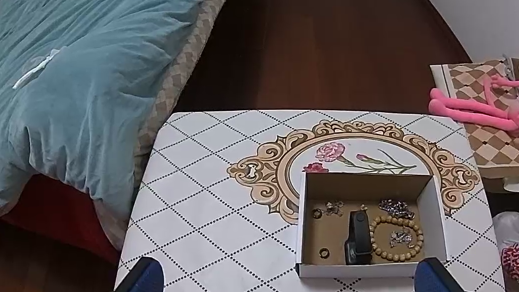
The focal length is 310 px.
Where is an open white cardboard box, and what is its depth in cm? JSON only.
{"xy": [434, 210], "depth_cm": 36.2}
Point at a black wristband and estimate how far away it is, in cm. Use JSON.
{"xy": [358, 238], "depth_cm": 35.6}
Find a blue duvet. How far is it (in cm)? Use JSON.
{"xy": [61, 66], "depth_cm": 40.2}
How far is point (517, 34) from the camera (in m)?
0.811
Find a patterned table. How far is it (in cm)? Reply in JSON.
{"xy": [235, 280], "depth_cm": 38.5}
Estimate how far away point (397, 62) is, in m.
1.315
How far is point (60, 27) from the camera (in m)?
0.660
